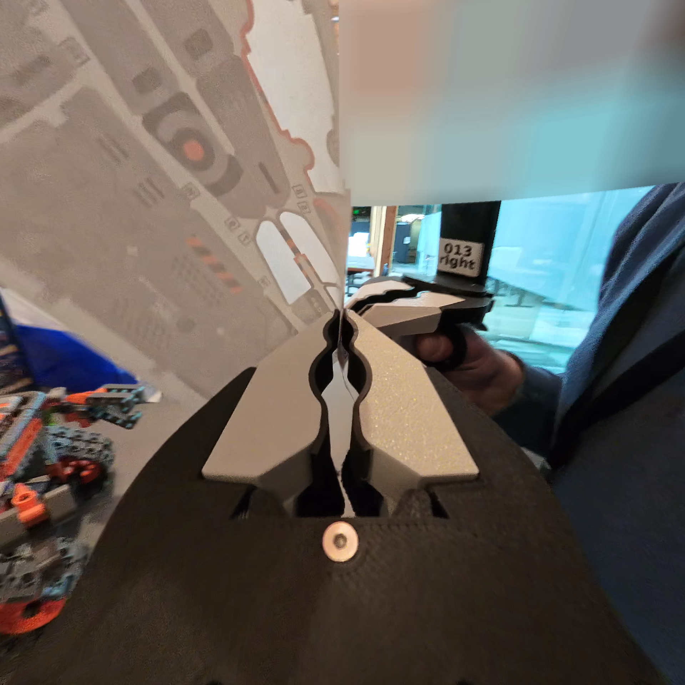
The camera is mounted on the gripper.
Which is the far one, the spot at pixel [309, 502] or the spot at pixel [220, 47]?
spot at pixel [309, 502]
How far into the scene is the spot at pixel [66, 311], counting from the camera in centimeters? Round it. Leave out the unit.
7
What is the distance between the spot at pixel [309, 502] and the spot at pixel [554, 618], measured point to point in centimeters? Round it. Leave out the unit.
25
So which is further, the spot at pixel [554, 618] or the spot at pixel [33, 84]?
spot at pixel [33, 84]
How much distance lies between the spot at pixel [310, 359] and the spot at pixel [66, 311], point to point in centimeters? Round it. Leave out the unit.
7
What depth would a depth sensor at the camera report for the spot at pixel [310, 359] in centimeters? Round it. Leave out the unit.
10
